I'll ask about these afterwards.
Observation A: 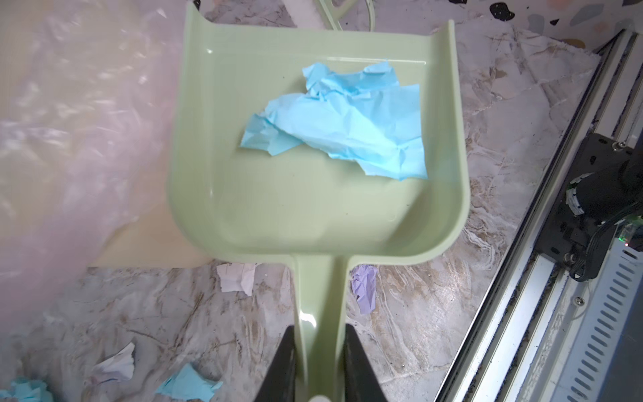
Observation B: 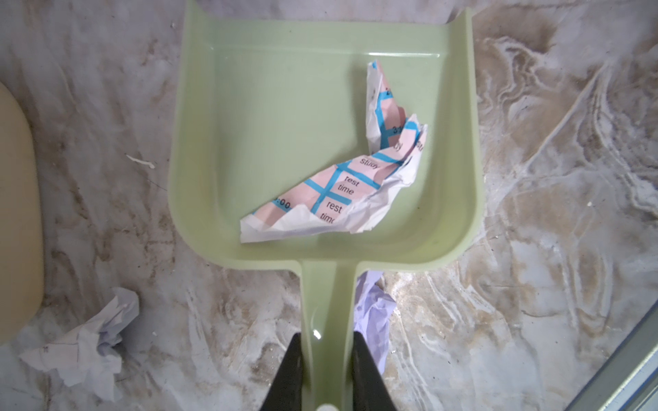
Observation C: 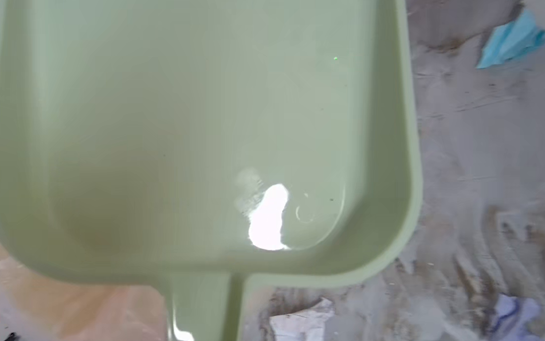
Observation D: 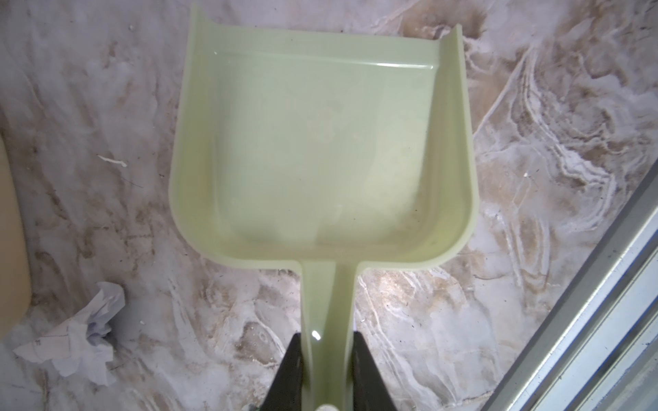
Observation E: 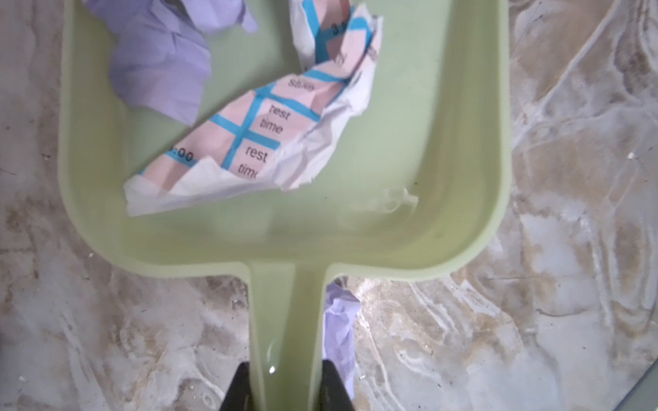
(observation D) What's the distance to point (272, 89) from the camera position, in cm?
Depth: 12.1 cm.

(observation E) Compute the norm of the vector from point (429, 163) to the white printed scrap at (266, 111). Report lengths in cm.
Somewhere around 6.0 cm.

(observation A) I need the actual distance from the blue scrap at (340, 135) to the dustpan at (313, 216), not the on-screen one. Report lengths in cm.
It comes to 3.9 cm.

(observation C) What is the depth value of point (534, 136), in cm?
37.9 cm or so.

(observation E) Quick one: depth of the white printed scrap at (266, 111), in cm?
Roughly 10.5 cm.

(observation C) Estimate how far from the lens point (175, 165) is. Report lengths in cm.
About 11.1 cm from the camera.

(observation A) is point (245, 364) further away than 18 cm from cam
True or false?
True.

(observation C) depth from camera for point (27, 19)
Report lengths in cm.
The camera is 10.3 cm from point (27, 19).

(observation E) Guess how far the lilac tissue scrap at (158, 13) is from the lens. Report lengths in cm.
It's about 9.3 cm away.

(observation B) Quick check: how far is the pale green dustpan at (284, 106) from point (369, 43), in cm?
Looks like 5.4 cm.

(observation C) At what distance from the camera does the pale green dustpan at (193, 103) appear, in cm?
It's about 11.7 cm away.

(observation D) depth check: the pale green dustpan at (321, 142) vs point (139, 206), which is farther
Point (139, 206) is the more distant one.

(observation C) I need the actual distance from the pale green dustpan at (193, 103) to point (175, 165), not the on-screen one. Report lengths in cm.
Around 2.2 cm, point to point.

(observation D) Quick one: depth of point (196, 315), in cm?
17.1 cm, roughly.

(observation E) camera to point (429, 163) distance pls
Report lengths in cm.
The depth is 12.0 cm.

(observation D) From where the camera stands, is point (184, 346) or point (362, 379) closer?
Point (362, 379) is nearer.

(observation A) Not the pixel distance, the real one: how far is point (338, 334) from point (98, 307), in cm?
Looks like 46.1 cm.

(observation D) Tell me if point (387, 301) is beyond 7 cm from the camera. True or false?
True.

